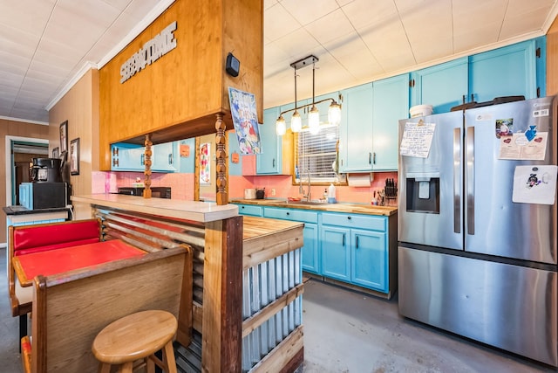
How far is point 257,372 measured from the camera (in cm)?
132

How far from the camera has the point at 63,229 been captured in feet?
6.10

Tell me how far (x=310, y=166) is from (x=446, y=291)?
2.40m

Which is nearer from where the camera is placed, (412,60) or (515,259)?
(515,259)

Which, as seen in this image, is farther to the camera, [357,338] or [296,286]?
[357,338]

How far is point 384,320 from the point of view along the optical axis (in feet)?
7.32

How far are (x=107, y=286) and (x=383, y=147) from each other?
2.87 m

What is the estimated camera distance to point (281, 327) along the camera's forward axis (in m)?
1.50

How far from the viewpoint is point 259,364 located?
134 centimetres

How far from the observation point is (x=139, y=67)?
197cm

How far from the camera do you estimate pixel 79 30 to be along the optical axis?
6.77 feet

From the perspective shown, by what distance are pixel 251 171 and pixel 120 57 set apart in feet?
8.30

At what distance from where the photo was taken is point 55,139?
3.97 m

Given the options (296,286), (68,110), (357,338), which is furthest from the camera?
(68,110)

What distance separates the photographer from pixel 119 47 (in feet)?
7.47

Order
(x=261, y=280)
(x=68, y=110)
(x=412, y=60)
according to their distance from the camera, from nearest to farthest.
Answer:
(x=261, y=280) < (x=412, y=60) < (x=68, y=110)

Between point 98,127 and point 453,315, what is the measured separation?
387 centimetres

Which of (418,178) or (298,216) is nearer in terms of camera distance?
(418,178)

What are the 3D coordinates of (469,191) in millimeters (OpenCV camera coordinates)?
(1505, 41, 1902)

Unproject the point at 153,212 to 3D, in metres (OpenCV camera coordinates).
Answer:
(-0.66, 0.14, 1.27)

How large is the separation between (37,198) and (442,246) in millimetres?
4429

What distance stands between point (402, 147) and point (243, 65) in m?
1.62

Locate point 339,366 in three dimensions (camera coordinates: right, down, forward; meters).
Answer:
(0.42, 1.25, 1.67)
